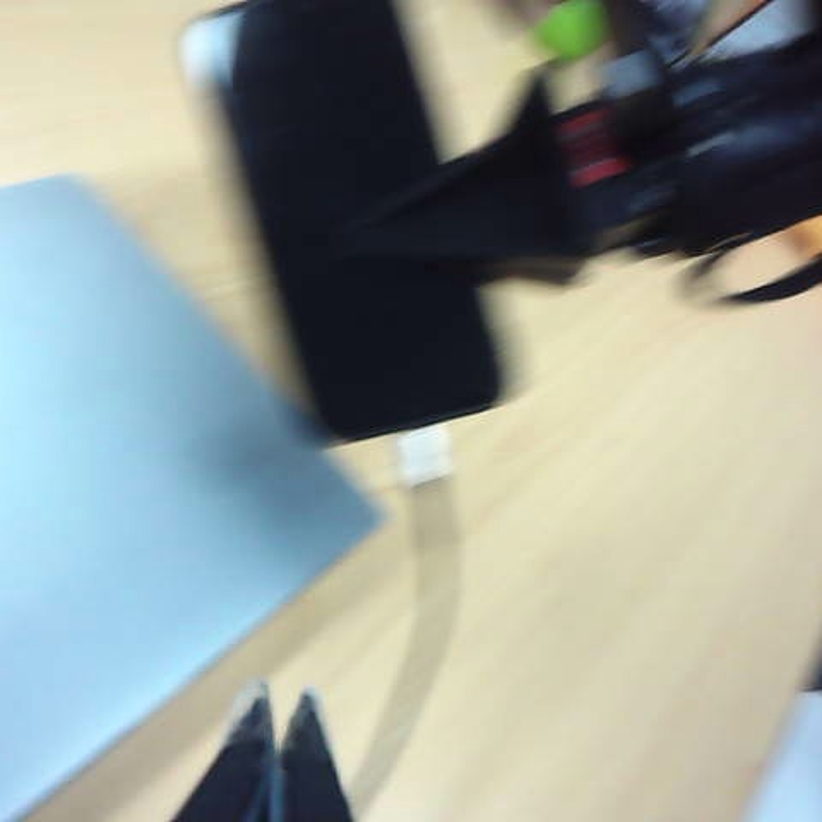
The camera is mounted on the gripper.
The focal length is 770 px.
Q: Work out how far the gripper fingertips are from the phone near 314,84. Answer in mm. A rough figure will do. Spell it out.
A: Two hundred twenty-two millimetres.
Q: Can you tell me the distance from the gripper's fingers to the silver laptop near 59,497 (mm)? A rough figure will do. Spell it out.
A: Two hundred sixteen millimetres.
